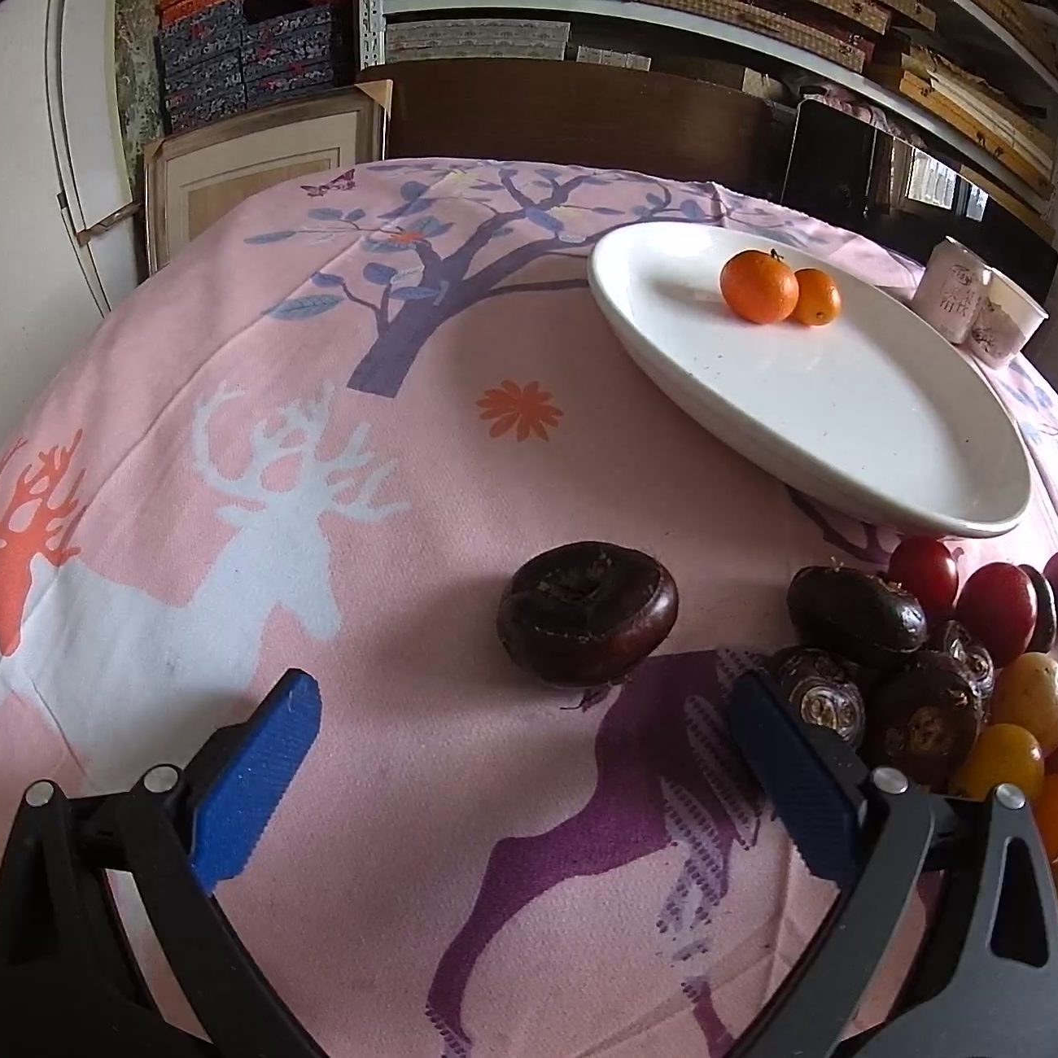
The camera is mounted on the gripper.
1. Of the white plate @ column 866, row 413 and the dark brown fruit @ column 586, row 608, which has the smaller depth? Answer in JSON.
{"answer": "dark brown fruit"}
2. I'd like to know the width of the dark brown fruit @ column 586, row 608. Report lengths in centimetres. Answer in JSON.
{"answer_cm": 4.1}
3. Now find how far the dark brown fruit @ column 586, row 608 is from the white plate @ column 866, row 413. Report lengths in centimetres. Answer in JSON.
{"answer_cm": 19.9}
